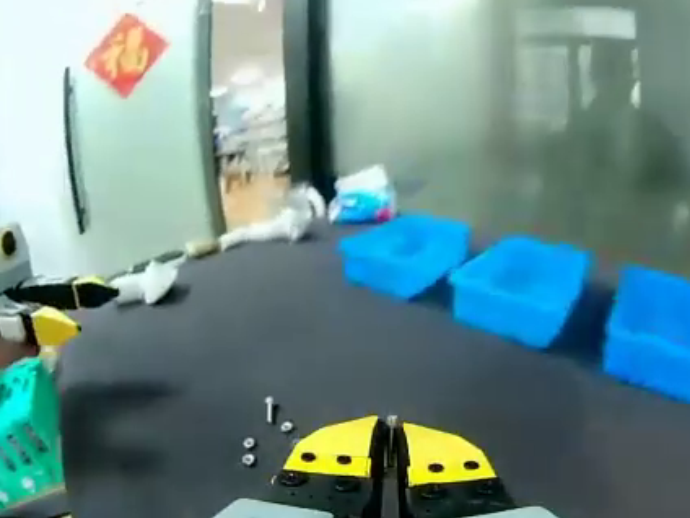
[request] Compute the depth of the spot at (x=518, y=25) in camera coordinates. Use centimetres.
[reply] Approx. 41.9 cm
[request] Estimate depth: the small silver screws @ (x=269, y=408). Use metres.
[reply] Approx. 0.252 m
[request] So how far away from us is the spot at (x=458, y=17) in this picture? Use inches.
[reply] Approx. 19.5 in
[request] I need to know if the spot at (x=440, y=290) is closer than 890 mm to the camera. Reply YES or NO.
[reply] YES
